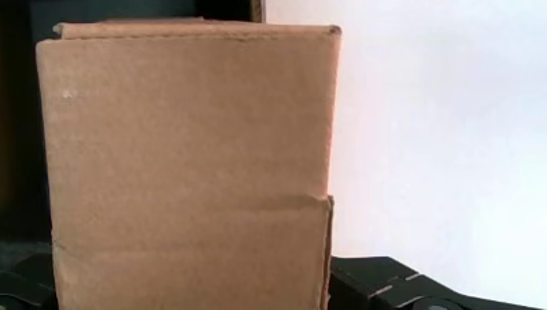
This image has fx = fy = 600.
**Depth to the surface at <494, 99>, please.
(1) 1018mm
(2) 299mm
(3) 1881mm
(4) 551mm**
4

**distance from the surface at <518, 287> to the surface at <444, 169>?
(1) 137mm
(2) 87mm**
1

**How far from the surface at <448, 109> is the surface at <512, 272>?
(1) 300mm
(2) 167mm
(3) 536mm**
2

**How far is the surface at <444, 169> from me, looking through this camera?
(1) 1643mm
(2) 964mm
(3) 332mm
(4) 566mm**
4

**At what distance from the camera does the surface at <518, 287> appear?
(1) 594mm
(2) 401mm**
1

